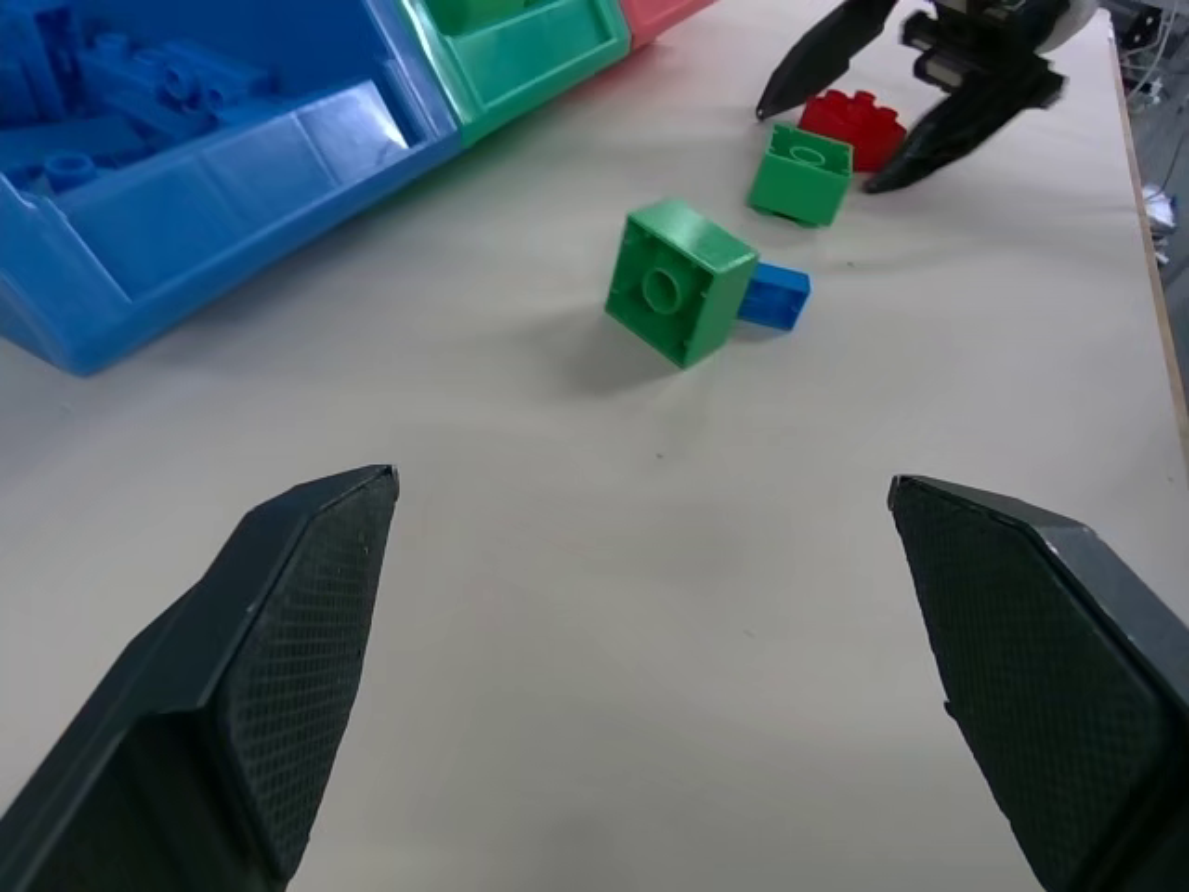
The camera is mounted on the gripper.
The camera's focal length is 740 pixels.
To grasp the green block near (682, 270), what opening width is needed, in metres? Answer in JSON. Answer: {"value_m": 0.038}
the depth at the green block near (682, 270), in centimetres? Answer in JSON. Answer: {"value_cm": 19.6}
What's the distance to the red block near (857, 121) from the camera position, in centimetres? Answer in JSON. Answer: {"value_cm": 30.5}
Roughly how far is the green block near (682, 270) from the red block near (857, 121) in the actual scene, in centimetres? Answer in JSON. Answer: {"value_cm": 16.5}
